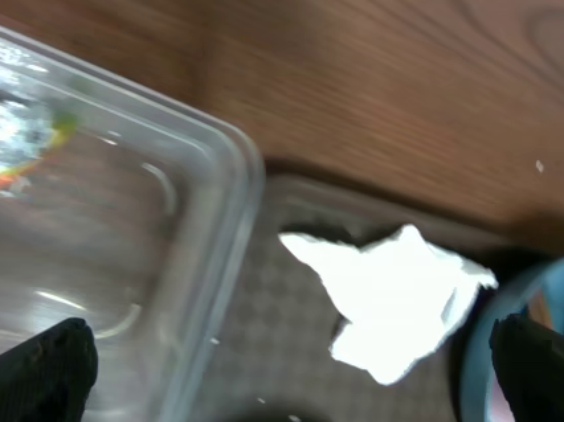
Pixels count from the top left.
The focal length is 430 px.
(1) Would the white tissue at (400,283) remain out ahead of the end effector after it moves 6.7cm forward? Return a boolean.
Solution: true
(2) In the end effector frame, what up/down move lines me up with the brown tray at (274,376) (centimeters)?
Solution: down 15.2cm
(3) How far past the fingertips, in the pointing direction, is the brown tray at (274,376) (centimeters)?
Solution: 11.8cm
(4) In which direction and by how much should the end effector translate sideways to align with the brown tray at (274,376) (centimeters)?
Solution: left 0.9cm
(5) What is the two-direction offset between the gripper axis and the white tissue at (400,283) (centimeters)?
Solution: right 7.4cm, down 11.2cm
